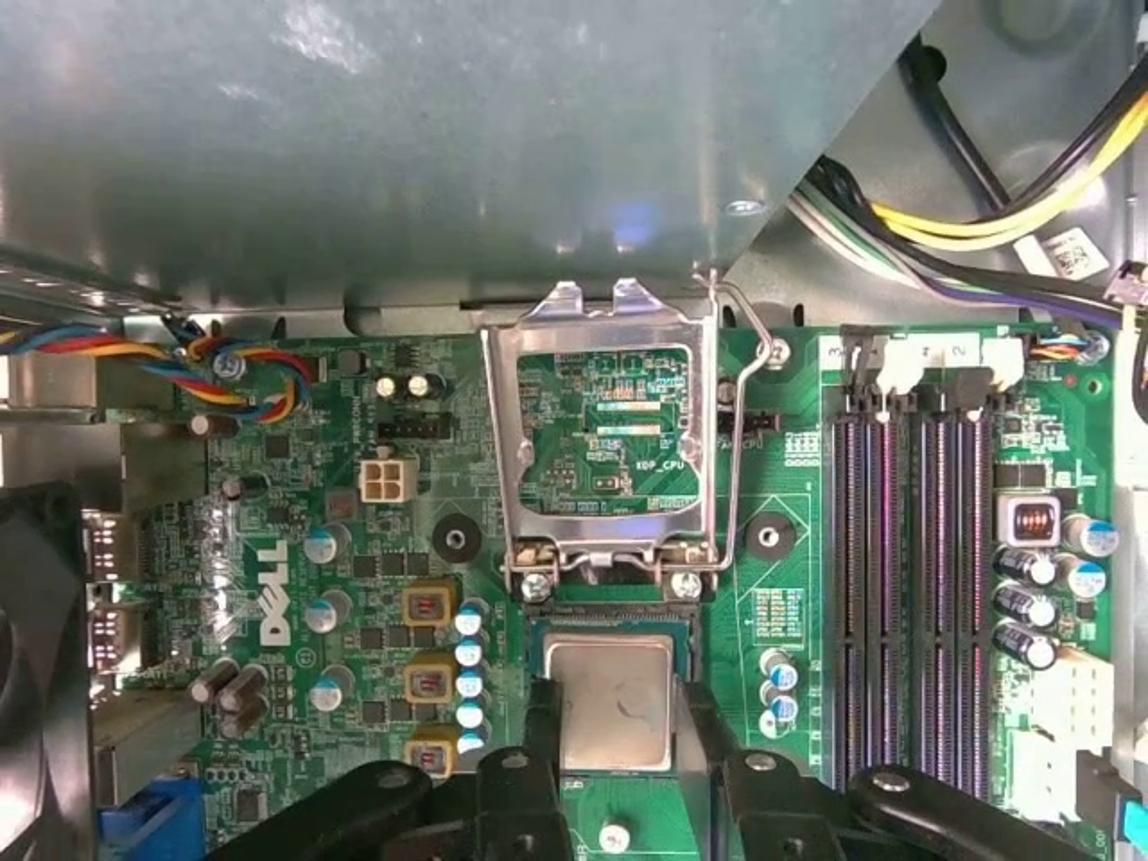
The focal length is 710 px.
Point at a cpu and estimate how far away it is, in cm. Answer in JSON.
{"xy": [614, 693], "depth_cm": 16.3}
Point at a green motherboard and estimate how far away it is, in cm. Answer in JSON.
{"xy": [323, 467], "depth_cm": 17.3}
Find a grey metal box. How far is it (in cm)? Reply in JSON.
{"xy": [447, 126], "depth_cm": 7.1}
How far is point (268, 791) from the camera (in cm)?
17.6
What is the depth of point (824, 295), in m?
0.175
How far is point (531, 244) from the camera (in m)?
0.120
